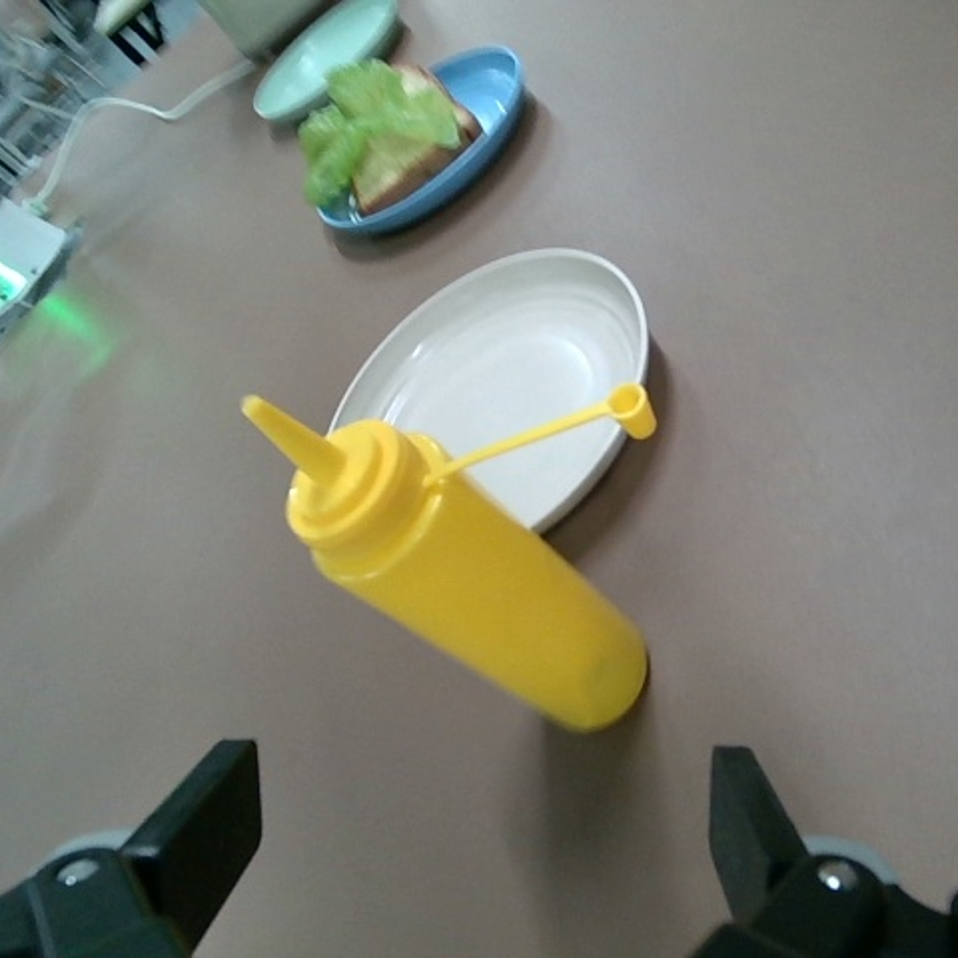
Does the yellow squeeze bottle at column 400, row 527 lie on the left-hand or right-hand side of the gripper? I'd say left.
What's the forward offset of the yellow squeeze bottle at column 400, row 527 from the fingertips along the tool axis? The yellow squeeze bottle at column 400, row 527: 0.04 metres.
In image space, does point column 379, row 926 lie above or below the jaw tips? In the camera image, point column 379, row 926 is below the jaw tips.
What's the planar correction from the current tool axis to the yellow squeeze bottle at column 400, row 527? The gripper should go 0.03 metres left and 0.04 metres up.
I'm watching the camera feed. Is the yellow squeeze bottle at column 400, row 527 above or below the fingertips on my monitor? In the image, the yellow squeeze bottle at column 400, row 527 is above the fingertips.
